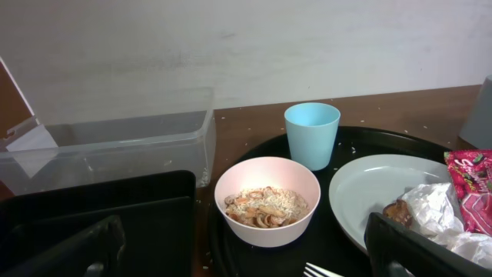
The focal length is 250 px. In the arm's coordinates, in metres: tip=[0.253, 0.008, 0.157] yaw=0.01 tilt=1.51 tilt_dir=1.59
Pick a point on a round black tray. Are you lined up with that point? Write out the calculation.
Round black tray: at (324, 247)
Where the gripper would land if lowered straight down: below the picture
Gap right in the picture ~ 0.069 m
Gap up in the picture ~ 0.108 m
Picture right, in the arm's axes = (cos(yaw), sin(yaw)) = (cos(0.01), sin(0.01)) = (1.000, 0.010)
Picture up, in the arm's axes = (-sin(yaw), cos(yaw)) = (-0.010, 1.000)
Move = gap right * picture right + gap up * picture up = 0.069 * (1.000, 0.010) + 0.108 * (-0.010, 1.000) = (0.068, 0.109) m
Goal = tip + move = (0.253, 0.008) + (0.068, 0.109) = (0.321, 0.117) m
Length of the move = sqrt(0.068**2 + 0.109**2) = 0.128 m
Lined up (within 0.02 m)? 0.128 >= 0.02, so no
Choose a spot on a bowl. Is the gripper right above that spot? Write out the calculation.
Bowl: at (264, 171)
Where the gripper would land if lowered straight down: below the picture
Gap right in the picture ~ 0.012 m
Gap up in the picture ~ 0.199 m
Picture right, in the arm's axes = (cos(yaw), sin(yaw)) = (cos(0.01), sin(0.01)) = (1.000, 0.010)
Picture up, in the arm's axes = (-sin(yaw), cos(yaw)) = (-0.010, 1.000)
Move = gap right * picture right + gap up * picture up = 0.012 * (1.000, 0.010) + 0.199 * (-0.010, 1.000) = (0.010, 0.199) m
Goal = tip + move = (0.253, 0.008) + (0.010, 0.199) = (0.263, 0.207) m
Length of the move = sqrt(0.010**2 + 0.199**2) = 0.199 m
Lined up (within 0.02 m)? 0.199 >= 0.02, so no
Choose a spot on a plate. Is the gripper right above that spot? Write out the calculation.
Plate: at (373, 180)
Where the gripper would land if lowered straight down: below the picture
Gap right in the picture ~ 0.162 m
Gap up in the picture ~ 0.204 m
Picture right, in the arm's axes = (cos(yaw), sin(yaw)) = (cos(0.01), sin(0.01)) = (1.000, 0.010)
Picture up, in the arm's axes = (-sin(yaw), cos(yaw)) = (-0.010, 1.000)
Move = gap right * picture right + gap up * picture up = 0.162 * (1.000, 0.010) + 0.204 * (-0.010, 1.000) = (0.160, 0.206) m
Goal = tip + move = (0.253, 0.008) + (0.160, 0.206) = (0.413, 0.214) m
Length of the move = sqrt(0.160**2 + 0.206**2) = 0.261 m
Lined up (within 0.02 m)? 0.261 >= 0.02, so no
